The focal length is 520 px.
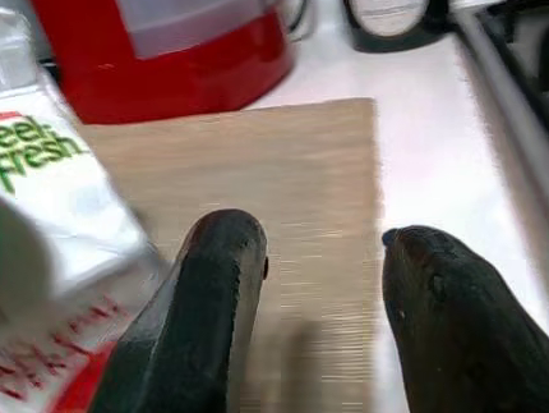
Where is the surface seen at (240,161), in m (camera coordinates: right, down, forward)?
(-0.019, -0.025, 0.286)

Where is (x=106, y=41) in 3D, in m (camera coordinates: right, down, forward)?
(-0.113, -0.111, 0.344)

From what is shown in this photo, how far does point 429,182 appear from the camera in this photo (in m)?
0.233

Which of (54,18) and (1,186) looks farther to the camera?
(54,18)

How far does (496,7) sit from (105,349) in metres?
0.416

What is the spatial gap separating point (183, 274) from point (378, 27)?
1.198 feet

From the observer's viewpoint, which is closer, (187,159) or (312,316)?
(312,316)

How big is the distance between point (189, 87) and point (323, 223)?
18.0 cm

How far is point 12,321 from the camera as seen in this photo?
88mm

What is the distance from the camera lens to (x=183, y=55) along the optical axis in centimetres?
34.1

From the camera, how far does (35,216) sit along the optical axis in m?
0.094

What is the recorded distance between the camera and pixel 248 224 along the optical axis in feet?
0.335

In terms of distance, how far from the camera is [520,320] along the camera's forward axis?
0.222 ft

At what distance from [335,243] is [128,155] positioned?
182 mm

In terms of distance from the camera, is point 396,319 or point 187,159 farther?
point 187,159

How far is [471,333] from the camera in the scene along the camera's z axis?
66 millimetres

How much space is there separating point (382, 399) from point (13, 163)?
0.357ft

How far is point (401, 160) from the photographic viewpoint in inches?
10.11

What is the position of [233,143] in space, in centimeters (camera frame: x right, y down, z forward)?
(-2.5, -3.8, 31.0)

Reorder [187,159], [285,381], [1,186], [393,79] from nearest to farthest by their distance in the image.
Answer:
[1,186] → [285,381] → [187,159] → [393,79]

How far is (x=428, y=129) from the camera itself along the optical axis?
0.916 ft

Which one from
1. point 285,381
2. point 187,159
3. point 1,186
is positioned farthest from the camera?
point 187,159

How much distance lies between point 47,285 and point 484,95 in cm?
27.5
